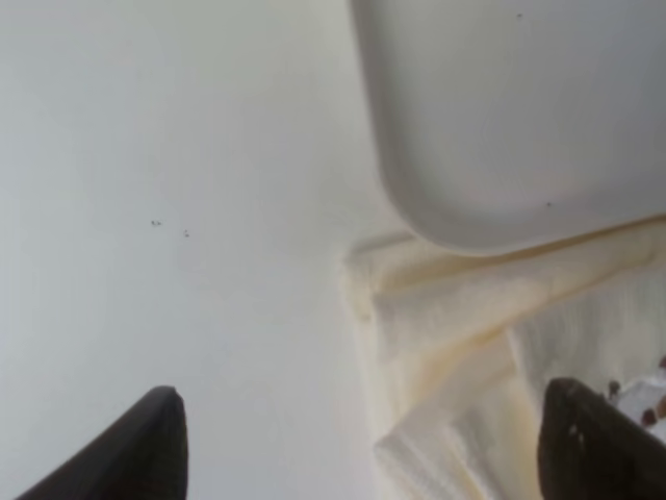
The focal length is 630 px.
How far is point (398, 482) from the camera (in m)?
0.21
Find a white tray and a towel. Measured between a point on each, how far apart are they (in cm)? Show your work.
White tray: pixel (518, 109), depth ~ 18.9 cm
Towel: pixel (456, 338), depth ~ 20.5 cm
Gap in the image plane ~ 7.2 cm
Depth gap = 20.5 - 18.9 = 1.6 cm
Total distance = sqrt(gap in the image plane**2 + depth gap**2) = sqrt(7.2**2 + 1.6**2) = 7.4 cm
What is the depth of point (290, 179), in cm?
18.6
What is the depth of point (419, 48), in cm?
18.0
